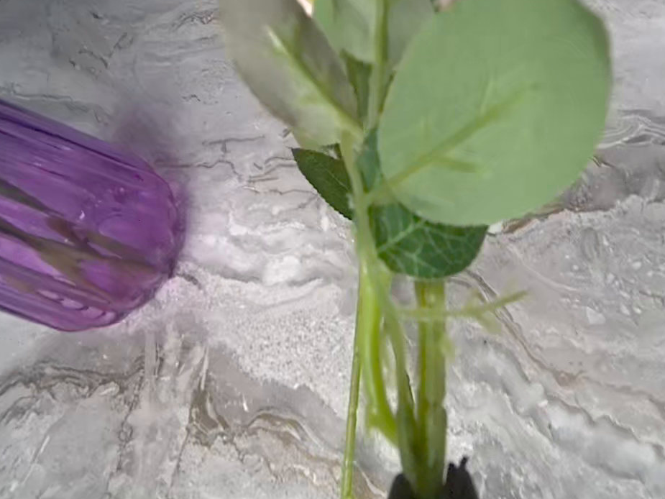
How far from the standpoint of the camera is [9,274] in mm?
277

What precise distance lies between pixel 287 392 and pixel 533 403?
0.454 ft

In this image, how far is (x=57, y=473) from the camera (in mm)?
333

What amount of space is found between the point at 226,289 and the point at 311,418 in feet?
0.315

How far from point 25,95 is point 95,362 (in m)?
0.235

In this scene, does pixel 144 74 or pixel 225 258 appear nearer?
pixel 225 258

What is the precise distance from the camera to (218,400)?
30.7 centimetres

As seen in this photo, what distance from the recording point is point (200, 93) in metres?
0.386

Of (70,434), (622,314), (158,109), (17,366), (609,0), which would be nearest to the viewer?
(622,314)

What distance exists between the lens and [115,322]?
33.8 centimetres

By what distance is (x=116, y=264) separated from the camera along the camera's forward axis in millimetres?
311

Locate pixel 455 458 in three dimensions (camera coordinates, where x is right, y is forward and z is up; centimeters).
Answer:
(6.4, 24.3, -9.9)

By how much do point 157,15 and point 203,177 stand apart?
0.527 ft

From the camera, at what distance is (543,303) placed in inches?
9.72

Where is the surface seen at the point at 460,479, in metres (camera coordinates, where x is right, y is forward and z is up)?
(0.024, 0.089, -0.040)

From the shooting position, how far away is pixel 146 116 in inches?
15.69

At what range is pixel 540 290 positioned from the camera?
0.250 m

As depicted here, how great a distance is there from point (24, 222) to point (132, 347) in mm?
101

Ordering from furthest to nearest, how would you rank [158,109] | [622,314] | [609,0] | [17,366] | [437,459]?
[158,109] → [17,366] → [609,0] → [622,314] → [437,459]

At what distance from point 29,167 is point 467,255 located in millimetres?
249

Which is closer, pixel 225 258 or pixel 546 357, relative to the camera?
pixel 546 357

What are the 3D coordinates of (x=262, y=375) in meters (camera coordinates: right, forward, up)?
(-0.037, 0.301, -0.068)

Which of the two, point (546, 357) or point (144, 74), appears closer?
point (546, 357)
